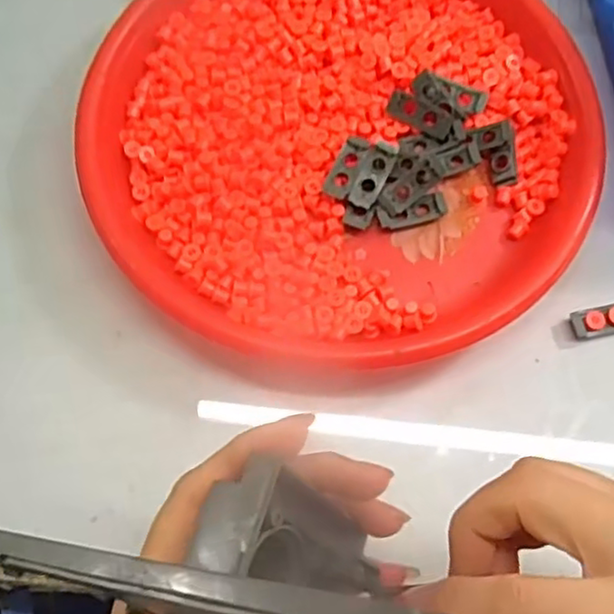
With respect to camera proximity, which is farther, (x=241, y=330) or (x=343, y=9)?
(x=343, y=9)

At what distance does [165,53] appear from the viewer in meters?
0.36

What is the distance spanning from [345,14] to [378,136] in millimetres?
78

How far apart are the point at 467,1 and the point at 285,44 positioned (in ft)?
0.35

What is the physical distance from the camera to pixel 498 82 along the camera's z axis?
0.35 meters

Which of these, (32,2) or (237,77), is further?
(32,2)

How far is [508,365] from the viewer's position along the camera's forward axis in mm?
319

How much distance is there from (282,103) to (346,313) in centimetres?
11.9

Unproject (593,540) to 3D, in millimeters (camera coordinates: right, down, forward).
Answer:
(78, 64, 174)

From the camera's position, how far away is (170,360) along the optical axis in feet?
1.06

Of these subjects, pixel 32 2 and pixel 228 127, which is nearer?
pixel 228 127

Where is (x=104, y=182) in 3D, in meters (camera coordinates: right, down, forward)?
(-0.099, -0.061, 0.325)

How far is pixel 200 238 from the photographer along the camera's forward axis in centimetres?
33.2

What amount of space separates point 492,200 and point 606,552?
0.21 metres

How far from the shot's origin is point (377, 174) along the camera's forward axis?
13.28 inches

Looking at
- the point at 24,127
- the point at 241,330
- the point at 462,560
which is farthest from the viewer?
the point at 24,127

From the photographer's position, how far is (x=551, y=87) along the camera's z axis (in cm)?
34.5

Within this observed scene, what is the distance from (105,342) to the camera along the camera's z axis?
325mm

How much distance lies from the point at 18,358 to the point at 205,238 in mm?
107

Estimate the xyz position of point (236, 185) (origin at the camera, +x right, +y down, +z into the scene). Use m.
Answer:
(-0.036, -0.062, 0.335)

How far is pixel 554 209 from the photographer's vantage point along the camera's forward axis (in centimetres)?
33.0

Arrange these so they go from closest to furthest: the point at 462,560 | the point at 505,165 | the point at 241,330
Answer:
the point at 462,560, the point at 241,330, the point at 505,165

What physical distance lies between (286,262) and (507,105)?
0.492 feet
